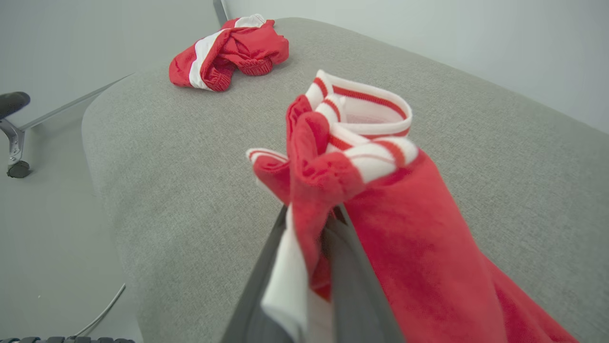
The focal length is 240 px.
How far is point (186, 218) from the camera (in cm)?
21.8
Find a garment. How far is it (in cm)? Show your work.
Position in the image: (246, 46)
Opposite edges: (170, 79), (276, 34)
Size in the image = sqrt((276 - 170)**2 + (79 - 34)**2) = 115 px
True size ~ 16.6 cm
Distance from the camera = focal length * true size / size in the image = 240 * 16.6 / 115 = 34.6 cm
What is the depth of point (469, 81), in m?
0.304
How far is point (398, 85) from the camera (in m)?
0.297
